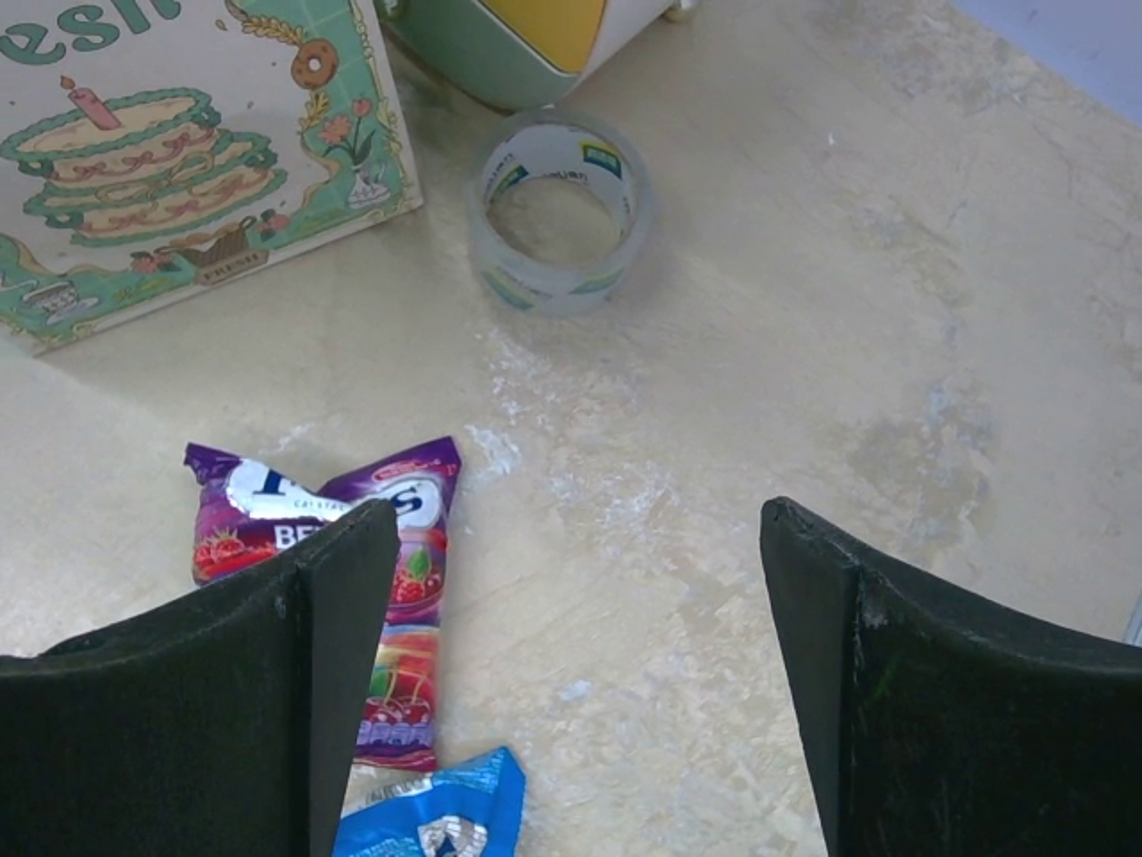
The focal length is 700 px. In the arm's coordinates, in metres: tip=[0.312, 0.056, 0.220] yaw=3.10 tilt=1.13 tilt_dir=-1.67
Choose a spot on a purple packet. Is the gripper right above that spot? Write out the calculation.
Purple packet: at (414, 607)
Going straight down, the gripper lands at: (531, 566)
Offset right in the image ≈ -0.052 m
Offset up in the image ≈ -0.020 m
Image right, in the arm's axes = (cos(yaw), sin(yaw)) = (cos(3.10), sin(3.10)) = (-0.999, 0.042)
Image up, in the arm's axes = (-sin(yaw), cos(yaw)) = (-0.042, -0.999)
Move = offset right · image right + offset up · image up = -0.052 · (-0.999, 0.042) + (-0.020) · (-0.042, -0.999) = (0.053, 0.018) m
Target = tip + move = (0.312, 0.056) + (0.053, 0.018) = (0.365, 0.074) m
Length of the move = √(0.053² + 0.018²) = 0.056 m
Lined up (within 0.02 m)? 0.056 ≥ 0.02, so no
